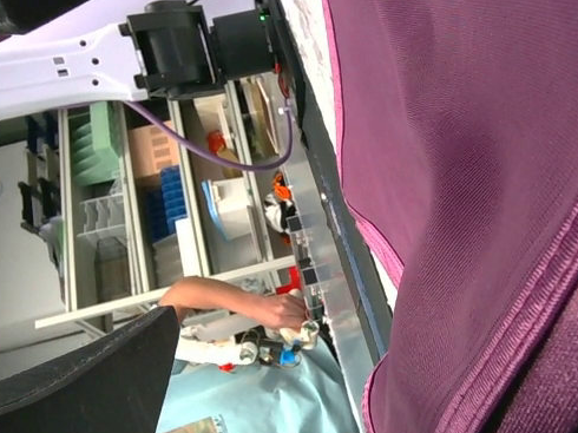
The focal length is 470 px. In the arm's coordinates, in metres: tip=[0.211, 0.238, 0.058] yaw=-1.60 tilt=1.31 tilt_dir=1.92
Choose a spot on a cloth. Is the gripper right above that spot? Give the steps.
Cloth: pixel (517, 129)
Going straight down, the gripper lands at: (461, 270)
Offset right in the picture ≈ -0.014 m (as if seen from straight overhead; perspective puts the point's pixel right of the landing spot)
Offset up in the picture ≈ 0.061 m
Picture right, in the arm's axes = (cos(yaw), sin(yaw)) = (cos(-1.60), sin(-1.60)) = (-0.029, -1.000)
Picture up, in the arm's axes = (-sin(yaw), cos(yaw)) = (1.000, -0.029)
Move = offset right * picture right + offset up * picture up = -0.014 * (-0.029, -1.000) + 0.061 * (1.000, -0.029) = (0.061, 0.012) m
New position = tip + move = (0.211, 0.238) + (0.061, 0.012) = (0.272, 0.250) m
Length of the move = sqrt(0.061^2 + 0.012^2) = 0.062 m
Lined up (within 0.02 m)? 0.062 >= 0.02, so no
